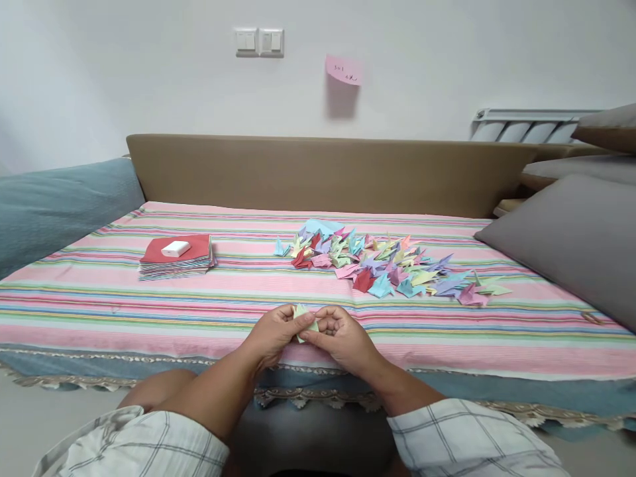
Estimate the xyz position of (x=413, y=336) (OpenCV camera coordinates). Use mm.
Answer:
(157, 220, 379)

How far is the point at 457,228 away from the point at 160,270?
933mm

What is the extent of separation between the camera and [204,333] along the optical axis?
1.107ft

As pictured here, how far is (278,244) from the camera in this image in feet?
1.807

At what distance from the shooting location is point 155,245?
46.0 cm

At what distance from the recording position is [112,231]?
0.621m

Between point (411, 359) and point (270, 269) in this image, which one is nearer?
point (411, 359)

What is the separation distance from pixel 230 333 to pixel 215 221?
48.9 cm

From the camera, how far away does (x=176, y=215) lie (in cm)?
69.3

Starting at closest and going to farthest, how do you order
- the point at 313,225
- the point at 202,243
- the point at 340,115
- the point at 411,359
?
the point at 411,359 < the point at 202,243 < the point at 313,225 < the point at 340,115

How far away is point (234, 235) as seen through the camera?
670mm

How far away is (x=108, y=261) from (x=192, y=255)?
25.2 cm

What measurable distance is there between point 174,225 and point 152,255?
0.892 feet

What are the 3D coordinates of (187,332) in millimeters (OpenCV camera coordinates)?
(-225, 215, 334)

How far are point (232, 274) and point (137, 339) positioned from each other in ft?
0.714

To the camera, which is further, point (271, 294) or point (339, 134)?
point (339, 134)

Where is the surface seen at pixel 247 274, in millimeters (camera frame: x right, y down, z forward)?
(-166, 113, 476)

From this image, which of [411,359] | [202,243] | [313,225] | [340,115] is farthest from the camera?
[340,115]

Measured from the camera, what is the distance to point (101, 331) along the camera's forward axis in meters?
0.322

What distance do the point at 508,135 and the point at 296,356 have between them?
4.211 feet

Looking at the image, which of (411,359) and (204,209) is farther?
(204,209)

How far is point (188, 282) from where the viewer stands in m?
0.434

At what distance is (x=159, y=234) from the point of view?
60.4 centimetres
